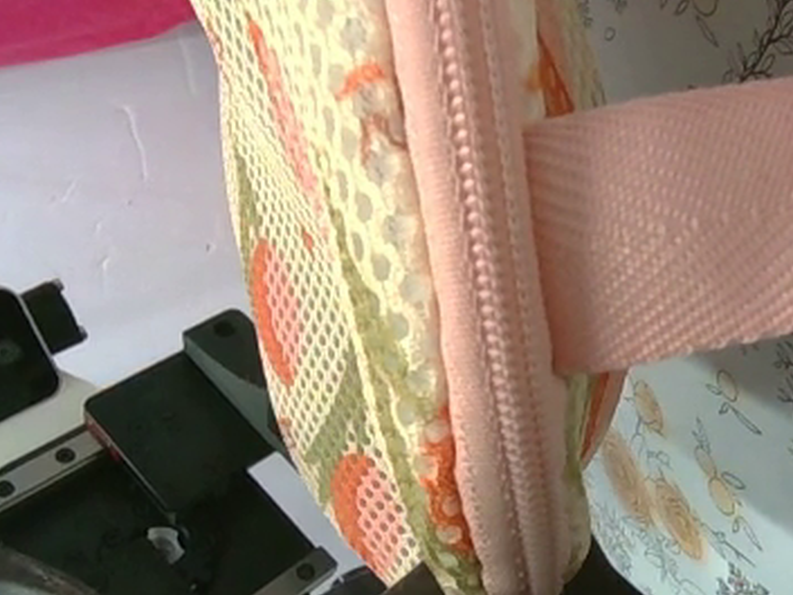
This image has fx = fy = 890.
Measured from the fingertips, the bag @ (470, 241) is 78 mm away.
